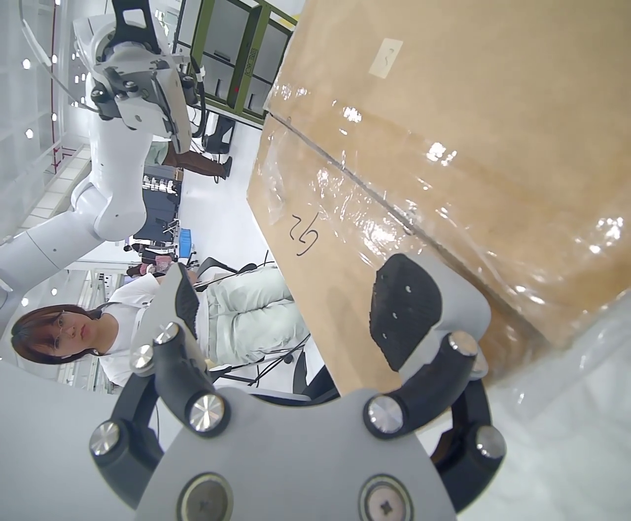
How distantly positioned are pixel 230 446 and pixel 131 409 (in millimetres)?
34

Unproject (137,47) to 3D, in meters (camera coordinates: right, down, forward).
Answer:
(-0.165, -0.200, 0.212)

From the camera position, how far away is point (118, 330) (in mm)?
868

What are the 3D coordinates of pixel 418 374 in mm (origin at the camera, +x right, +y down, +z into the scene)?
(32, 36, 65)

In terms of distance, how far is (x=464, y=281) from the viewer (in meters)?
0.081

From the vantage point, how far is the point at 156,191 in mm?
5032

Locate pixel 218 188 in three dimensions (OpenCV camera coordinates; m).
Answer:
(-1.288, -0.900, 3.413)

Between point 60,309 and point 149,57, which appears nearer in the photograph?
point 149,57

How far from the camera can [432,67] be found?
0.104m

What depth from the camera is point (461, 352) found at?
67 mm

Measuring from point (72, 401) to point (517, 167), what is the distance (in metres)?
0.534

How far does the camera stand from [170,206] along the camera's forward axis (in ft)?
16.646

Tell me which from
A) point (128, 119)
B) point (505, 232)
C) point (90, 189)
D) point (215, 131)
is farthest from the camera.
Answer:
point (215, 131)

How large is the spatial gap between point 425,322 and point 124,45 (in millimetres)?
341

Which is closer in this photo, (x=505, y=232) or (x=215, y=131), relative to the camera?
(x=505, y=232)

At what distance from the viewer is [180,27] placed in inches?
53.71

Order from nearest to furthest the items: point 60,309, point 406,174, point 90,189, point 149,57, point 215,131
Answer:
point 406,174
point 149,57
point 90,189
point 60,309
point 215,131

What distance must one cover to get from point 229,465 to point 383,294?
76 millimetres

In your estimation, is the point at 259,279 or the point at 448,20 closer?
the point at 448,20

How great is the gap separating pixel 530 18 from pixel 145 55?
294 millimetres

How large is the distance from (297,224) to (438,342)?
0.519ft

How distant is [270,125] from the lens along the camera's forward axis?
26.2 cm

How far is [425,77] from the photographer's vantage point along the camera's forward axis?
10.7 centimetres
